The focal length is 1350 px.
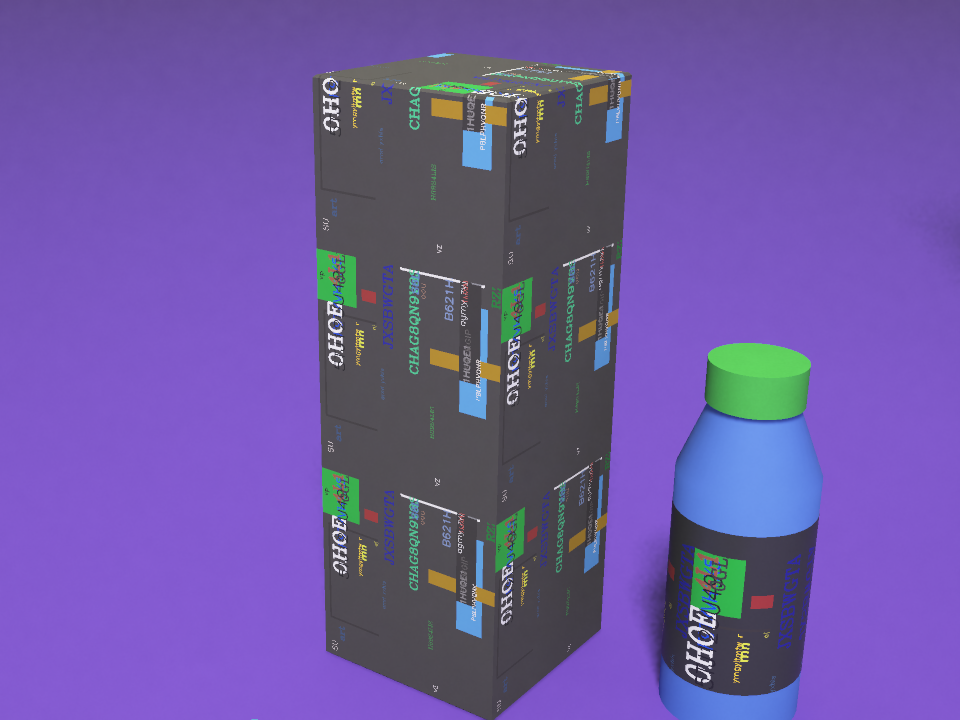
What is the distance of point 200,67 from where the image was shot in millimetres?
1743

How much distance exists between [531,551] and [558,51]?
5.318 ft

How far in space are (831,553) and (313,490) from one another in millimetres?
215

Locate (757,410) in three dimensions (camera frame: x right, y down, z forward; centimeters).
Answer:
(8.0, 1.5, 38.9)

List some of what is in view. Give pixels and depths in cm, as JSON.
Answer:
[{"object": "bottle", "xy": [742, 542], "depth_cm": 39.6}]

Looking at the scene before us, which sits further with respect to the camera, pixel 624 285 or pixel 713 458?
pixel 624 285

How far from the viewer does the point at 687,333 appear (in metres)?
0.781

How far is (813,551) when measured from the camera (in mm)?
410

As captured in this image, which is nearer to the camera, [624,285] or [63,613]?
[63,613]

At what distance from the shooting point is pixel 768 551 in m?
0.397

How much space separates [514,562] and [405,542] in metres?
0.036

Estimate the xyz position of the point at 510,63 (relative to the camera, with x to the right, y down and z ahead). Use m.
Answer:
(0.009, -0.092, 0.422)

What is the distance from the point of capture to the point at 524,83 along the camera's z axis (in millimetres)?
384

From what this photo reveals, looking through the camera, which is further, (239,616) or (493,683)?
(239,616)

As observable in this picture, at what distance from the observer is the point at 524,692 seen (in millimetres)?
437

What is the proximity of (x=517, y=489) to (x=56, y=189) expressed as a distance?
2.593 feet

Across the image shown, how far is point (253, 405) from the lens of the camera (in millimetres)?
666

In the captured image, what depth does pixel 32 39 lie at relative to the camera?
197.7 centimetres
